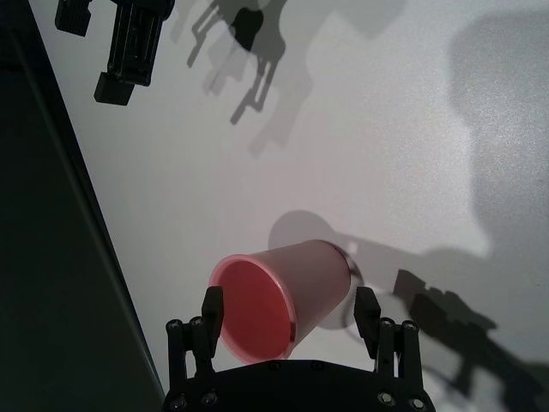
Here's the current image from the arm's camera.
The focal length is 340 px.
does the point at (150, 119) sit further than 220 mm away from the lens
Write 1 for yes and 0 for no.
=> 1
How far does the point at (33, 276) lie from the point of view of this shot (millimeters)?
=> 811
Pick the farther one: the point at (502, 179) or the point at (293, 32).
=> point at (293, 32)
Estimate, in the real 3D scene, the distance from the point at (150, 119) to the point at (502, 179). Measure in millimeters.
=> 337
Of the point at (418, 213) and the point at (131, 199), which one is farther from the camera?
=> point at (131, 199)
